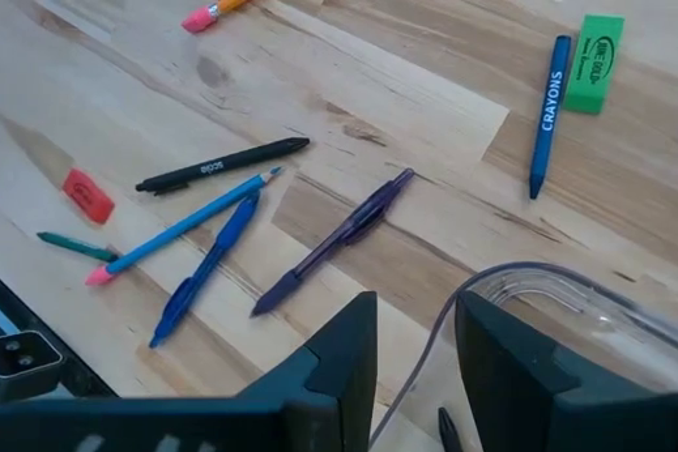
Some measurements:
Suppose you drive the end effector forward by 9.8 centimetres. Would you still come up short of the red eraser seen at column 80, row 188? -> yes
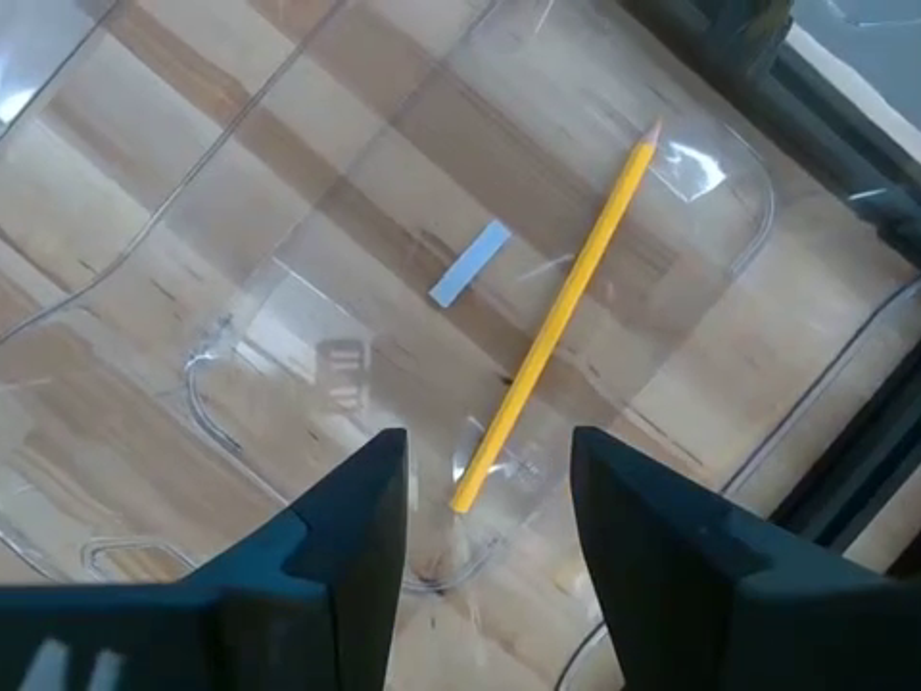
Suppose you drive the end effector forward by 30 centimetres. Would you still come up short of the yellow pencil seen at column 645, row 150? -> no
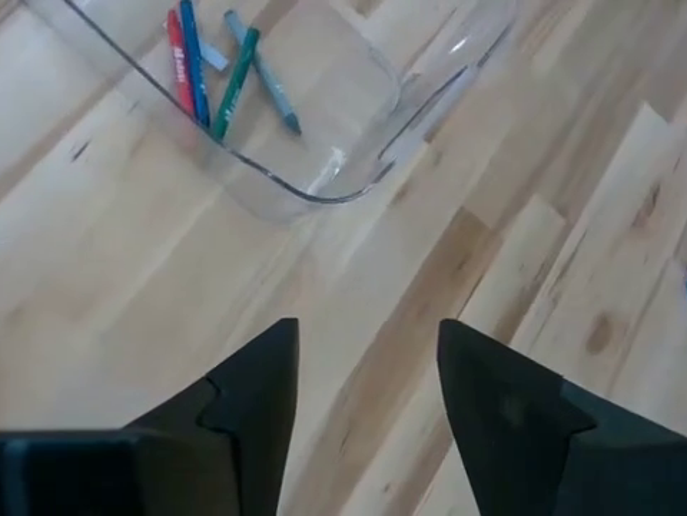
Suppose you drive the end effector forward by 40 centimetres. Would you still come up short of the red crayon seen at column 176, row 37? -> no
